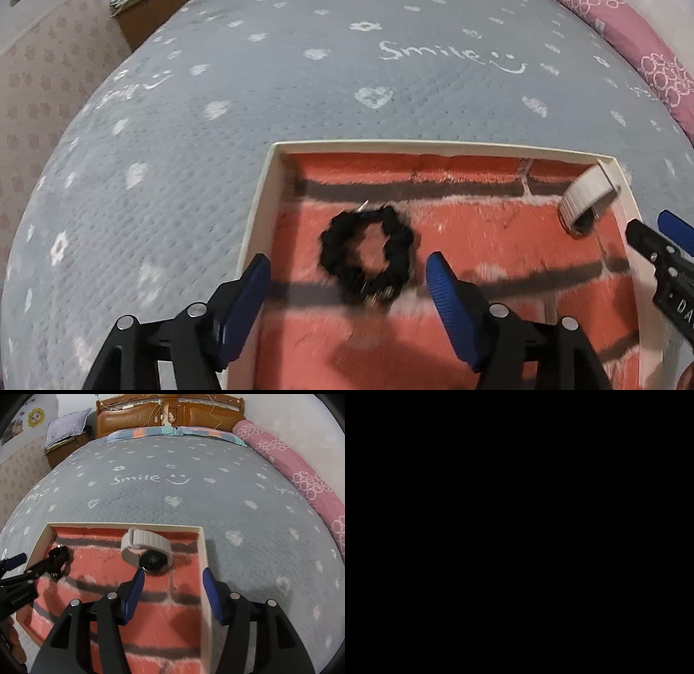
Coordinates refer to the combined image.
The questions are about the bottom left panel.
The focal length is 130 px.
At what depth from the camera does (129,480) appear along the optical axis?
35.5 centimetres

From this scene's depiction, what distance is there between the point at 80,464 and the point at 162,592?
0.769 metres

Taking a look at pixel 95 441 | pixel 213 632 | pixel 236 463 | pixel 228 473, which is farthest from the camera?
pixel 95 441

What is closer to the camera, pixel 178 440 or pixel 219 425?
pixel 178 440

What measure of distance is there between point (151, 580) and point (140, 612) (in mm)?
49

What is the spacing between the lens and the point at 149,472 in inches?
15.27

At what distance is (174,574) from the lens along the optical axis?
0.183 m

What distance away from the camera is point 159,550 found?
0.154m

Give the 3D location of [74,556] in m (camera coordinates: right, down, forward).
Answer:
(-0.177, 0.038, 0.191)

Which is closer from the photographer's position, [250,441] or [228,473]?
[228,473]

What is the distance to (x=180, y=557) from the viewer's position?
7.90 inches

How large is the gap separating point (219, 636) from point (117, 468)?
1.849ft

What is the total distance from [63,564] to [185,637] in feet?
0.731

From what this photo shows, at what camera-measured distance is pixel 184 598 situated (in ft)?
0.531

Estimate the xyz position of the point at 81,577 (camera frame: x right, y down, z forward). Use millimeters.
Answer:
(-148, 67, 169)

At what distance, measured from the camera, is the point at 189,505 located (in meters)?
0.284

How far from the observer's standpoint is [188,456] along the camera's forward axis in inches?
20.15
